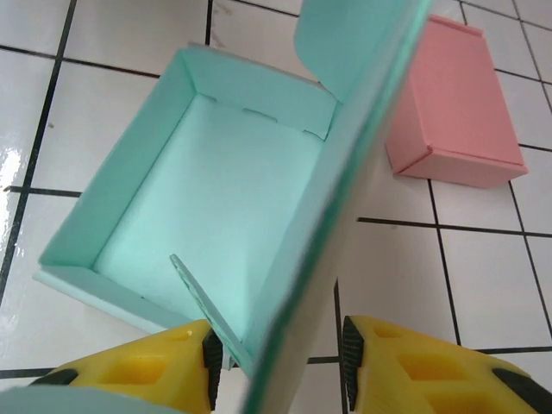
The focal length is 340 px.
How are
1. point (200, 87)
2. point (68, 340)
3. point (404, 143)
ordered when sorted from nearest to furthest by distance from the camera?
point (68, 340) → point (200, 87) → point (404, 143)

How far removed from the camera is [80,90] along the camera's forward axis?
0.23 meters

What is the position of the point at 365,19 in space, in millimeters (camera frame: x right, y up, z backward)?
(36, 77, -137)

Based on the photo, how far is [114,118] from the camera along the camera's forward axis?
0.764 ft

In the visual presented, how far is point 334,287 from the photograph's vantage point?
0.24 m

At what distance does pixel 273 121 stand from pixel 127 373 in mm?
219

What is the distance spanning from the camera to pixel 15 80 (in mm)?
221

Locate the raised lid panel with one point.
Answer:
[345,155]

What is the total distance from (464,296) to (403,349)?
0.24 metres

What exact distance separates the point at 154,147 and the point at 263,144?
0.252ft

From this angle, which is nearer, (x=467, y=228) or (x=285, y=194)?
(x=285, y=194)

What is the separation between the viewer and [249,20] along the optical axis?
30.1 cm

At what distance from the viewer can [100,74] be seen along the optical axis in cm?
24.0

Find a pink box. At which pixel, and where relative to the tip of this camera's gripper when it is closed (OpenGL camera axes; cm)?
(453, 103), offset (14.5, 12.3, -18.6)

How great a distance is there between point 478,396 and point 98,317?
192mm

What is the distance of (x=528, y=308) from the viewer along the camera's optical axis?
28.8 centimetres

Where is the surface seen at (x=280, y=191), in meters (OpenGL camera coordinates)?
(0.004, 0.013, -0.245)

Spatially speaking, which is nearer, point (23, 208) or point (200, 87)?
point (23, 208)

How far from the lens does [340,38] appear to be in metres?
0.15
